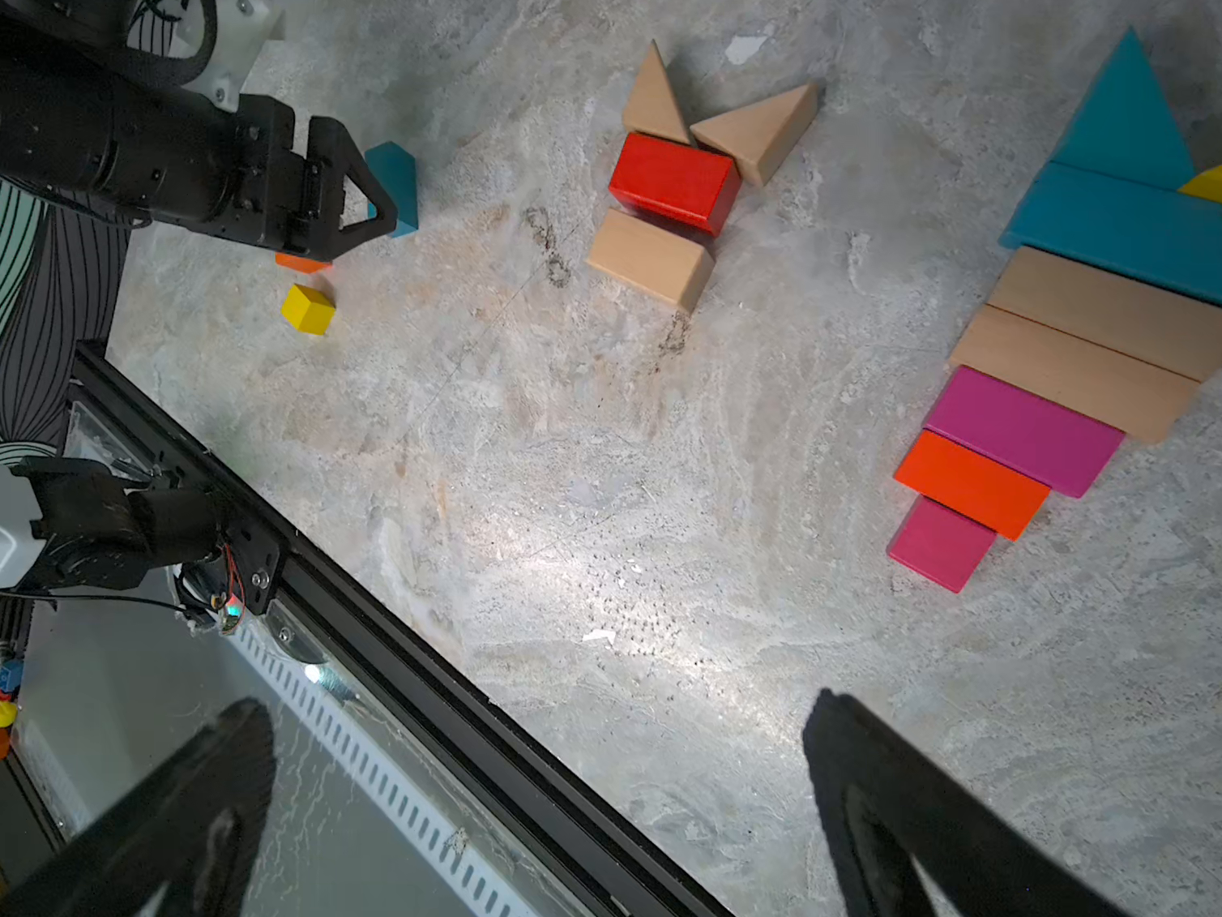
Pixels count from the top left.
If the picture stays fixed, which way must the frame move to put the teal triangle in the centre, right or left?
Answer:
right
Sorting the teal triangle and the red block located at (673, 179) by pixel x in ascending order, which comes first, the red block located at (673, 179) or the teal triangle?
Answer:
the red block
